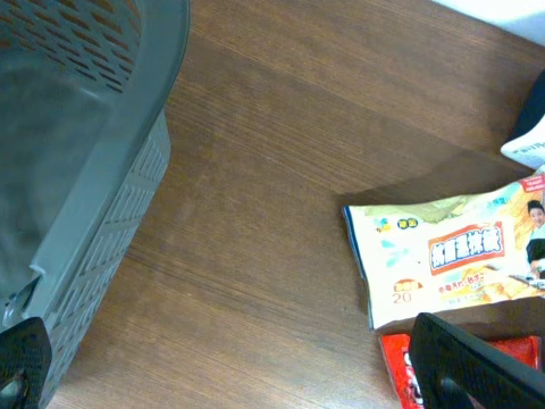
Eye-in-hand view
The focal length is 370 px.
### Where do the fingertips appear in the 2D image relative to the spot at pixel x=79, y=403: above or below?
above

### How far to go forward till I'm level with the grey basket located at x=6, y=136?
about 32.2 centimeters

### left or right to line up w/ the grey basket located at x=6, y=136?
left

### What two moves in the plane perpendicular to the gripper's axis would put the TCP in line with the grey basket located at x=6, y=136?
left by 24.9 centimeters and down by 3.7 centimeters

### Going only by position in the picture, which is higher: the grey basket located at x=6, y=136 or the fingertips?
the grey basket located at x=6, y=136

